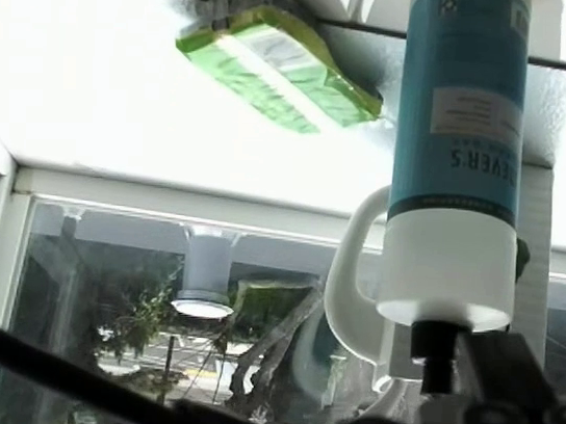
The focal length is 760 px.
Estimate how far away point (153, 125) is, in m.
0.568
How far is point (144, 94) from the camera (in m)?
0.523
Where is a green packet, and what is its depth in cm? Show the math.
Pixel: (280, 68)
Opposite edges: (205, 3), (364, 123)
Span in pixels = √((364 − 205)² + (123 − 3)²) = 199 px
Actual span ≈ 12.2 cm
Depth = focal length × actual span / span in pixels = 760 × 12.2 / 199 = 46.6 cm
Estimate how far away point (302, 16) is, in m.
0.410
